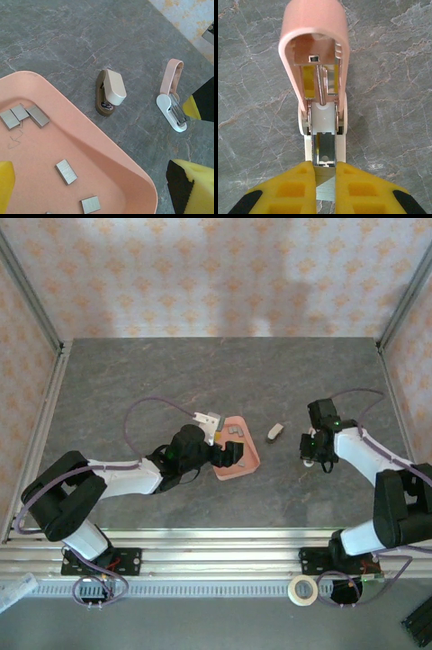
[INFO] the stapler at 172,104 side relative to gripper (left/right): right
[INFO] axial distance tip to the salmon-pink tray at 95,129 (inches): 3
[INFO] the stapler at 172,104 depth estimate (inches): 12
